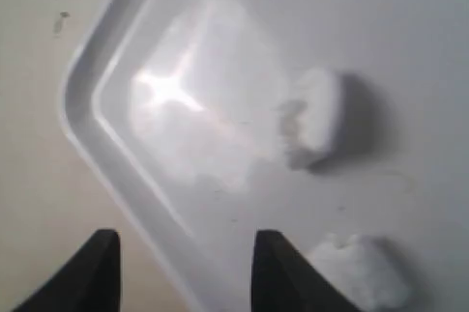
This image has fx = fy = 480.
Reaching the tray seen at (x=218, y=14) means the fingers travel 1.4 cm to the right, 4.9 cm up and 11.2 cm forward.
